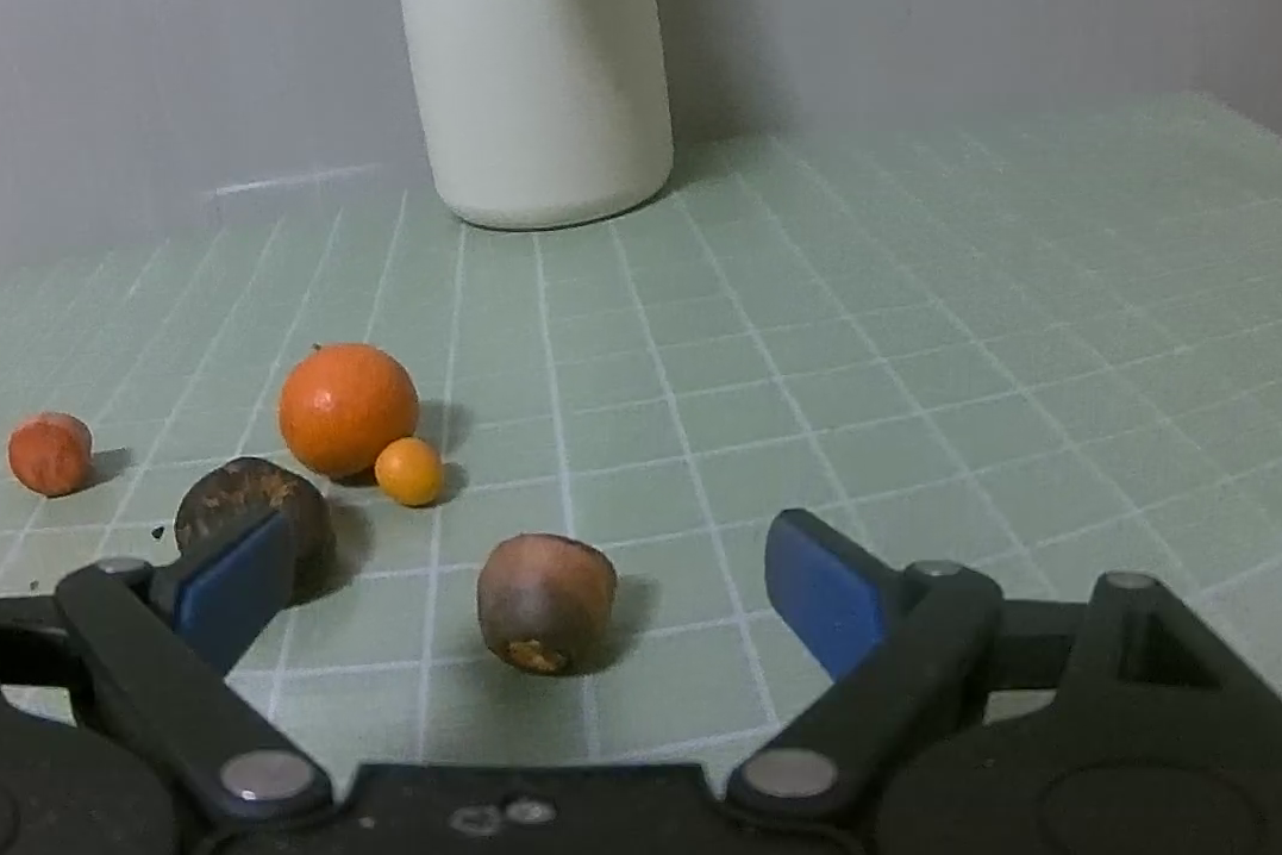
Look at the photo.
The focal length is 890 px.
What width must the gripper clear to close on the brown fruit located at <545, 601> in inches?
1.2
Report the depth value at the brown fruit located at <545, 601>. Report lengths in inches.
7.1
